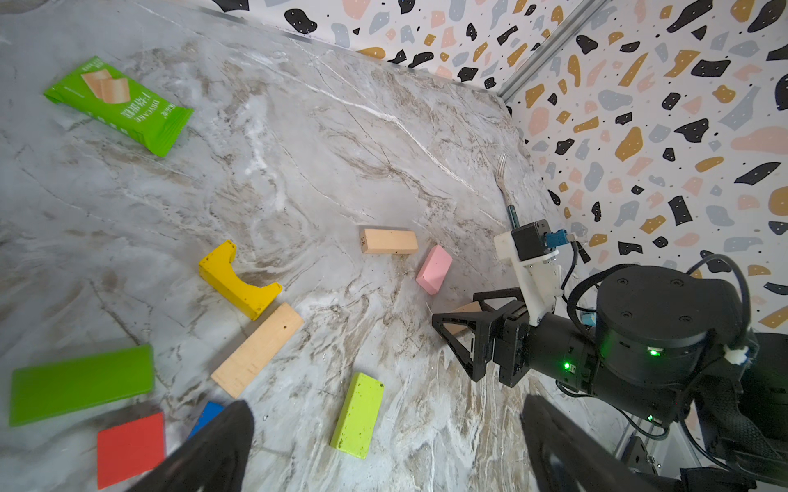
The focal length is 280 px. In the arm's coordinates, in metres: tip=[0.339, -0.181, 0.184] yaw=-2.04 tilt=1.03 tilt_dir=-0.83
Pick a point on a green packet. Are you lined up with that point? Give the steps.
Green packet: at (94, 89)
Spot straight below the gripper: (278, 413)
Gap right in the image ~ -0.186 m
Gap up in the image ~ 0.224 m
Image right, in the arm's axes = (cos(yaw), sin(yaw)) = (cos(-2.04), sin(-2.04)) = (-0.452, -0.892)
Image up, in the arm's axes = (-sin(yaw), cos(yaw)) = (0.892, -0.452)
Move = gap right * image right + gap up * image up = -0.186 * (-0.452, -0.892) + 0.224 * (0.892, -0.452) = (0.284, 0.065) m
New position = tip + move = (0.339, -0.181) + (0.284, 0.065) = (0.623, -0.116) m
Distance to move = sqrt(0.284**2 + 0.065**2) = 0.291 m
Lined up (within 0.02 m)? 0.291 >= 0.02, so no
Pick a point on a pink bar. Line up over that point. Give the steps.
Pink bar: at (431, 277)
Spot straight below the gripper: (278, 413)
Gap right in the image ~ 0.159 m
Gap up in the image ~ 0.140 m
Image right, in the arm's axes = (cos(yaw), sin(yaw)) = (cos(-2.04), sin(-2.04)) = (-0.452, -0.892)
Image up, in the arm's axes = (-sin(yaw), cos(yaw)) = (0.892, -0.452)
Move = gap right * image right + gap up * image up = 0.159 * (-0.452, -0.892) + 0.140 * (0.892, -0.452) = (0.053, -0.205) m
New position = tip + move = (0.339, -0.181) + (0.053, -0.205) = (0.392, -0.386) m
Distance to move = sqrt(0.053**2 + (-0.205)**2) = 0.212 m
Lined up before the move (within 0.02 m)? 0.212 >= 0.02, so no
